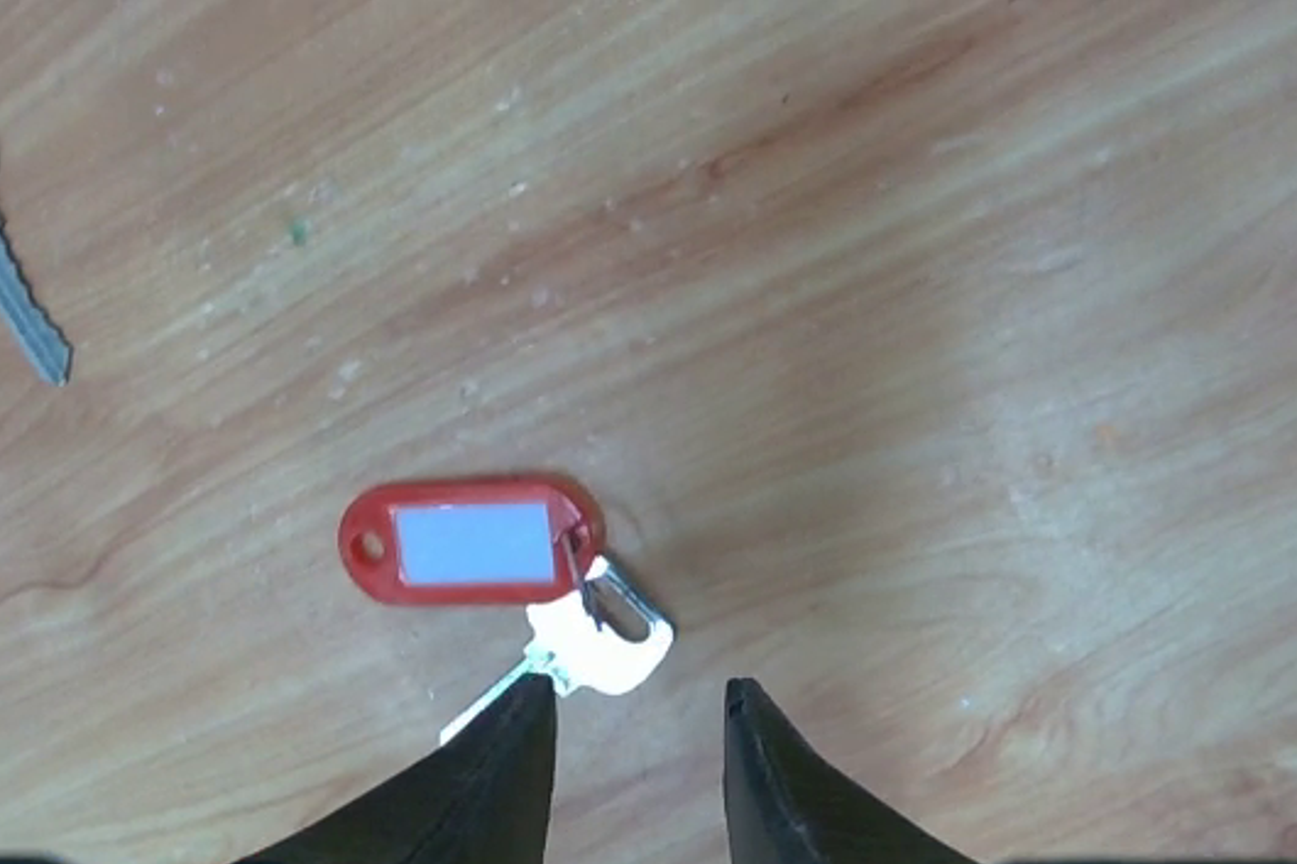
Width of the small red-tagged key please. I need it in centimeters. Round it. 2 centimetres
